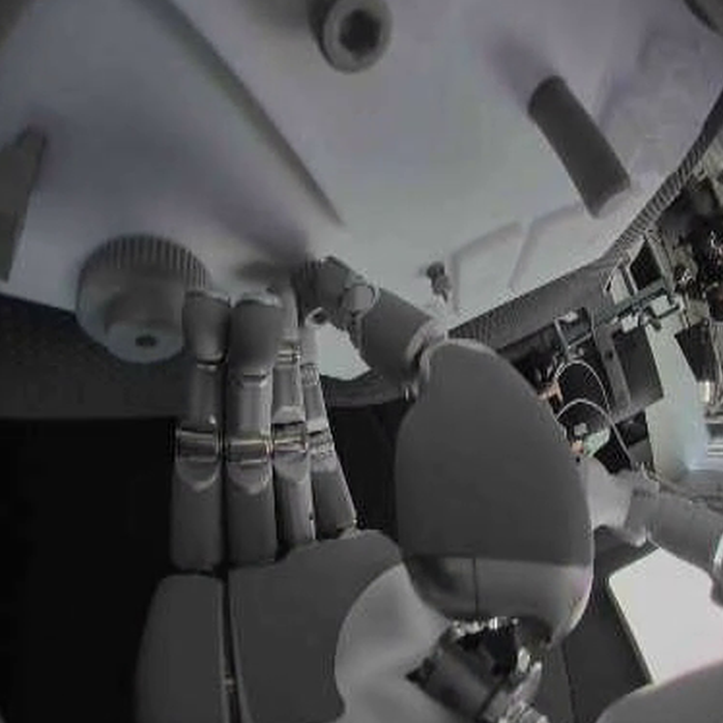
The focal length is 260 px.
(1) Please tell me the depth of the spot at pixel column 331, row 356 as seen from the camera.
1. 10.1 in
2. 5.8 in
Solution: 1
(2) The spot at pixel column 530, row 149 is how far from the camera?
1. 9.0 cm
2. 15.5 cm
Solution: 1
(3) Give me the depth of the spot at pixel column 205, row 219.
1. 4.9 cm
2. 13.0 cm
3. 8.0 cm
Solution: 3
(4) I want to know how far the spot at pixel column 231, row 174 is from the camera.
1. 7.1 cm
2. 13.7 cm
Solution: 1
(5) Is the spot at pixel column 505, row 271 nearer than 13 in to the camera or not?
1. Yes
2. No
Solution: 1
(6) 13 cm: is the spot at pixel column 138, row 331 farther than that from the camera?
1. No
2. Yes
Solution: 1
